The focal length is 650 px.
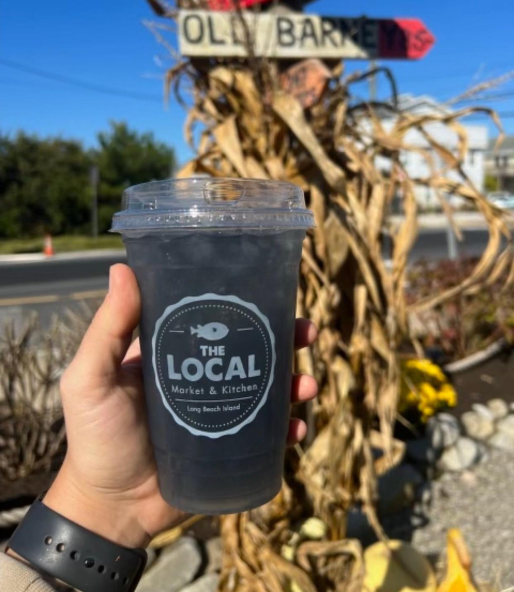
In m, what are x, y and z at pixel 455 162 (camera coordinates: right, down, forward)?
(0.75, -0.51, 2.46)

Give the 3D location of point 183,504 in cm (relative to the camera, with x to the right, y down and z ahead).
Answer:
(-15, 43, 132)

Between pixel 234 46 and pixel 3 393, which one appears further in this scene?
pixel 3 393

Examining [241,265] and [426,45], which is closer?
[241,265]

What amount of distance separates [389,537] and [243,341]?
2458 mm

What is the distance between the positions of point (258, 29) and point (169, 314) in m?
1.75

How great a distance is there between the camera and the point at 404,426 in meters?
4.09

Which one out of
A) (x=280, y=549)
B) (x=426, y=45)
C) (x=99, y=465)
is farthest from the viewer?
(x=426, y=45)

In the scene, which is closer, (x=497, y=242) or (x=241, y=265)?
(x=241, y=265)

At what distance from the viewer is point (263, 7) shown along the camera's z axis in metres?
2.82

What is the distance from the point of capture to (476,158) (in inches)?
1946

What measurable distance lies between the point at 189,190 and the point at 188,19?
1.51m

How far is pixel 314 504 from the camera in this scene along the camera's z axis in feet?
7.77

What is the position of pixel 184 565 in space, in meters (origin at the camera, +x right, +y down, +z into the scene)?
(-0.31, 1.15, 2.78)

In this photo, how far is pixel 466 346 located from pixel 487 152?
175 feet

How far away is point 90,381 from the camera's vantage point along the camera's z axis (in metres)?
1.44

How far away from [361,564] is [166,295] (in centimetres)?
126

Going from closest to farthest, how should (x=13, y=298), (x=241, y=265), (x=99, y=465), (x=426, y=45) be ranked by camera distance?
(x=241, y=265) < (x=99, y=465) < (x=426, y=45) < (x=13, y=298)

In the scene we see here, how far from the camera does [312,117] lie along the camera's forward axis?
2443 millimetres

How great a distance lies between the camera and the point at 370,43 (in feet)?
9.23

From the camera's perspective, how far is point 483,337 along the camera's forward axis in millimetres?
5707

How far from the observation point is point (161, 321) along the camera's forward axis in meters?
1.22

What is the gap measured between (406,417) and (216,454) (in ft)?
9.85
